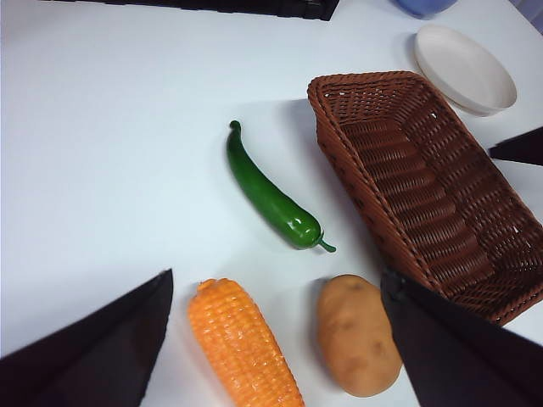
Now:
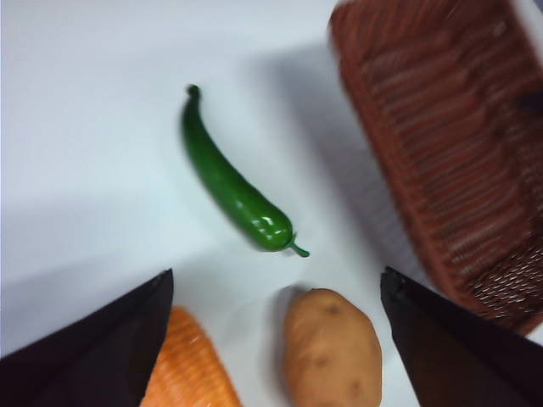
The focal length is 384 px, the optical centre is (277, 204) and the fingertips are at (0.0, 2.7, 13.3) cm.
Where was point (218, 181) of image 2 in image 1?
[256, 190]
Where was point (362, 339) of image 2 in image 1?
[382, 309]
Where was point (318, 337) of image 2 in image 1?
[345, 307]
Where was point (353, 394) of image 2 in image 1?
[376, 352]
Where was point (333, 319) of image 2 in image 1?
[356, 293]
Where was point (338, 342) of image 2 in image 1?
[362, 310]
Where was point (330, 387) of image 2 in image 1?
[356, 345]
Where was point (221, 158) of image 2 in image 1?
[259, 173]
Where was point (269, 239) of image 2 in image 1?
[301, 236]
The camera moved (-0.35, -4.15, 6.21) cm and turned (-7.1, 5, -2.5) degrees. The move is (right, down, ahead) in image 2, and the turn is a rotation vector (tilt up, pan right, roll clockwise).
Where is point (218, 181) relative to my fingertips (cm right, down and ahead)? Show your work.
Same point in image 1: (256, 190)
Lens distortion: small
Corrected for the turn = (256, 190) rotated by (7.1, -5, 2.5) degrees = (223, 140)
Disparity in y = 140 - 181 = -41 px
Pixels from centre = 140 - 204 = -64 px
Depth = (focal length × move down - pixels from centre × move ahead) / disparity = (384 × (-4.15) - (-64) × 6.21) / (-41) = (-1593.6 - (-397.44)) / (-41) = -1196.16 / (-41) = 29.2 cm
Right of the camera = (x - centre x) × depth / focal length = (218 - 277) × 29.2 / 384 = -4.5 cm
Down from the camera = (y - centre y) × depth / focal length = (181 - 204) × 29.2 / 384 = -1.7 cm
From the fingertips = (right, down, depth) - fingertips = (-4.5, -1.7, 29.2) - (0.0, 2.7, 13.3) = (-4.5, -4.4, 15.9) cm
Between the fingers? no
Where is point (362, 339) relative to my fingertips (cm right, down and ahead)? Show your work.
Same point in image 1: (382, 309)
Lens distortion: small
Corrected for the turn = (382, 309) rotated by (7.1, -5, 2.5) degrees = (341, 261)
Disparity in y = 261 - 339 = -78 px
Pixels from centre = 261 - 204 = 57 px
Depth = (focal length × move down - pixels from centre × move ahead) / disparity = (384 × (-4.15) - 57 × 6.21) / (-78) = (-1593.6 - 353.97) / (-78) = -1947.57 / (-78) = 25.0 cm
Right of the camera = (x - centre x) × depth / focal length = (362 - 277) × 25.0 / 384 = 5.5 cm
Down from the camera = (y - centre y) × depth / focal length = (339 - 204) × 25.0 / 384 = 8.8 cm
From the fingertips = (right, down, depth) - fingertips = (5.5, 8.8, 25.0) - (0.0, 2.7, 13.3) = (5.5, 6.1, 11.7) cm
Between the fingers? no
